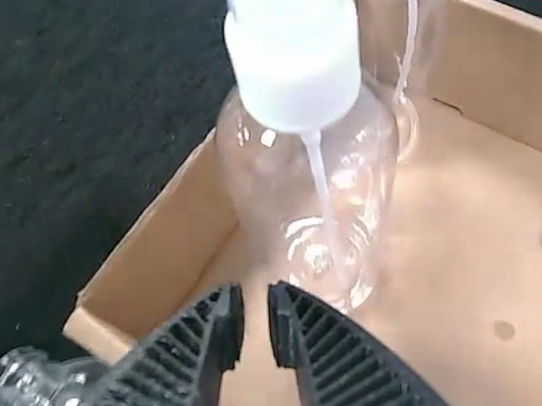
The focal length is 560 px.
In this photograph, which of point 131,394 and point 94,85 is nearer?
point 131,394

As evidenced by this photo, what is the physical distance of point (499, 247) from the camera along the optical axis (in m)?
0.199

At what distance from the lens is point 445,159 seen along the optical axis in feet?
0.712

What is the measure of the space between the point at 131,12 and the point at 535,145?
18.4cm

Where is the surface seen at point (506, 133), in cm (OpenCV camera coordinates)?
(9.1, -2.7, 21.5)

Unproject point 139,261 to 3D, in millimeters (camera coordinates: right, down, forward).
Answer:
(-40, 18, 171)

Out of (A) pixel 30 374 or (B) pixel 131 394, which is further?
(A) pixel 30 374

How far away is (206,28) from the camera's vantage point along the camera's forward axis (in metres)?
0.254

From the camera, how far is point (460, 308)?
0.192 metres

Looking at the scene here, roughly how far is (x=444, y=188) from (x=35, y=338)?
16.0 centimetres

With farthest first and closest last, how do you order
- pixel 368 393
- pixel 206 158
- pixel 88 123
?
pixel 88 123, pixel 206 158, pixel 368 393

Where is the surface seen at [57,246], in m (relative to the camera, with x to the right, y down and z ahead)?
(-0.081, 0.017, 0.218)

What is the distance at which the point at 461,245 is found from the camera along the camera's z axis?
0.202 meters

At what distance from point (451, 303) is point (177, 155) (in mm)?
119

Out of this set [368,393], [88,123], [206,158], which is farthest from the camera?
[88,123]

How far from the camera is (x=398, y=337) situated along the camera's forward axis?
0.191 m

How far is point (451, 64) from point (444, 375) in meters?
0.112

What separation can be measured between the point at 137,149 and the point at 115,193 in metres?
0.021

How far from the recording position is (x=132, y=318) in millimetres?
179

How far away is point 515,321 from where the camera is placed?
0.186m

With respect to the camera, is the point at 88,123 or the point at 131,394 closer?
the point at 131,394

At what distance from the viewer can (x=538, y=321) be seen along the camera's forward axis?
18.5 centimetres

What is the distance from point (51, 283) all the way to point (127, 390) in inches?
5.07
